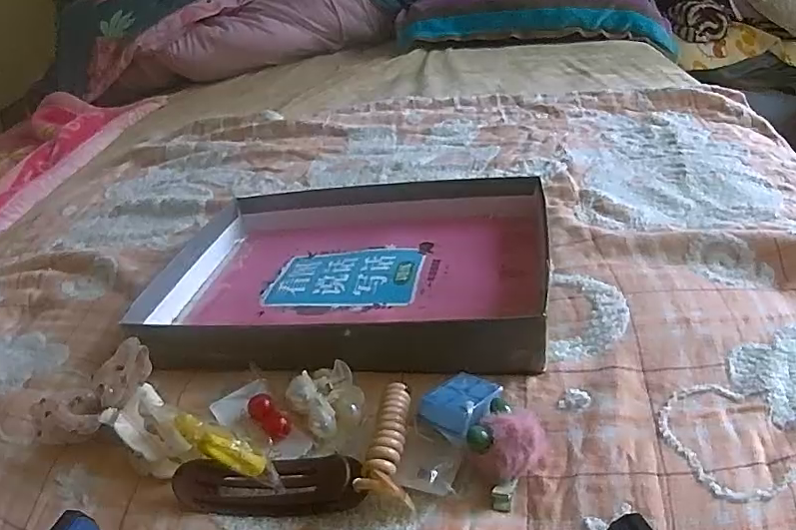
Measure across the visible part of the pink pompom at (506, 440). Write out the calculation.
Actual size ≈ 3.4 cm
Opposite edges: (501, 415), (514, 478)
Size in the image = sqrt((514 - 501)^2 + (478 - 415)^2) = 64 px
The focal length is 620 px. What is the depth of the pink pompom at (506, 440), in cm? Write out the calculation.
Depth = focal length * actual size / size in the image = 620 * 3.4 / 64 = 32.9 cm
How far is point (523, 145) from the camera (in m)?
0.692
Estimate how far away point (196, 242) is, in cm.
54.0
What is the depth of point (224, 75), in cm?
142.3
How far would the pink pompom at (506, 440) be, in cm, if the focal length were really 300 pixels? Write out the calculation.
Depth = focal length * actual size / size in the image = 300 * 3.4 / 64 = 15.9 cm
